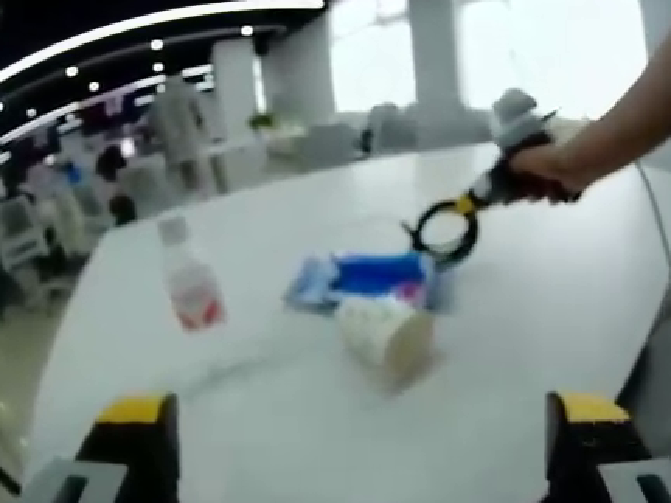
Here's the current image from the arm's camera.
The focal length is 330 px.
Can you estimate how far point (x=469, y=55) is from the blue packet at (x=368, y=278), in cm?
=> Around 303.7 cm.
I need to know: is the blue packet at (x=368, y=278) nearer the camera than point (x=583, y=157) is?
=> No
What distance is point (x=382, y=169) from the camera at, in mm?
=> Its depth is about 1180 mm.
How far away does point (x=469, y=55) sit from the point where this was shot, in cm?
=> Somewhere near 250.2 cm.
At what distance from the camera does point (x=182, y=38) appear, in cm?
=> 401.4 cm.
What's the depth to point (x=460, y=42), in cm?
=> I'd say 251.8 cm.
